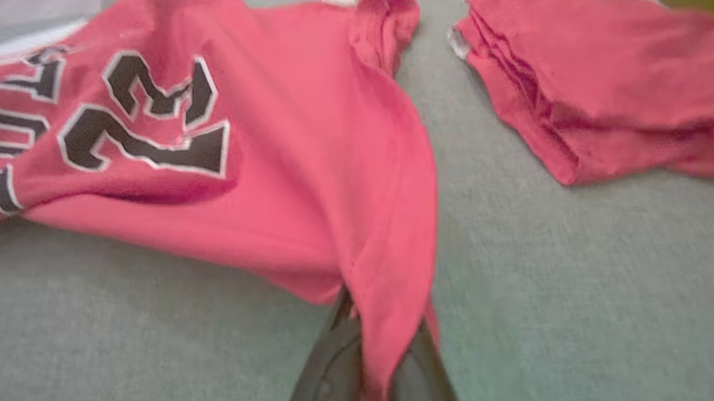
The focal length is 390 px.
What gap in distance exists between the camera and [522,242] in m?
0.18

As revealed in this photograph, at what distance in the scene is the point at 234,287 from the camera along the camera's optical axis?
6.57 inches

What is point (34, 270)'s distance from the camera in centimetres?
17.3

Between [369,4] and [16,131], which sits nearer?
[16,131]

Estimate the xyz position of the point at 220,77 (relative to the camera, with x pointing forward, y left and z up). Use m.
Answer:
(0.228, 0.077, 0.069)

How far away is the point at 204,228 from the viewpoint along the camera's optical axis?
160 millimetres

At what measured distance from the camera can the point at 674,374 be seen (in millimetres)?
141

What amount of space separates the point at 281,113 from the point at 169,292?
0.324ft

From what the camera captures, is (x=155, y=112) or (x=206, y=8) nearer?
(x=155, y=112)

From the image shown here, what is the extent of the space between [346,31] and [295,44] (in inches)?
1.48

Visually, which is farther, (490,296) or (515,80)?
(515,80)

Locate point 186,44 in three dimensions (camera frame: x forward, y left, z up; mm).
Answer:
(258, 108, 98)

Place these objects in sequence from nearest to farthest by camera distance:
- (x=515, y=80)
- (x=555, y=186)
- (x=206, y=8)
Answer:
(x=555, y=186) → (x=515, y=80) → (x=206, y=8)

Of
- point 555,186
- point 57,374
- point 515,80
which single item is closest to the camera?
point 57,374

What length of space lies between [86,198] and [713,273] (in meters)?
0.28

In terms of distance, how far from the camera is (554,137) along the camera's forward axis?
0.21 meters

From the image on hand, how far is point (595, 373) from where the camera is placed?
14.3 cm

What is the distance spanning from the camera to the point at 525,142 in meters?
0.22

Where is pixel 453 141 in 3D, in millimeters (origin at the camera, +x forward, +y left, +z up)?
(217, -54, 33)

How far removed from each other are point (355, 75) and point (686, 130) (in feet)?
0.60

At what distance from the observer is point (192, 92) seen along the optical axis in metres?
0.23

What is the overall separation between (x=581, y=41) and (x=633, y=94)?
0.04 m

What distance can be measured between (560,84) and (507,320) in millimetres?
130
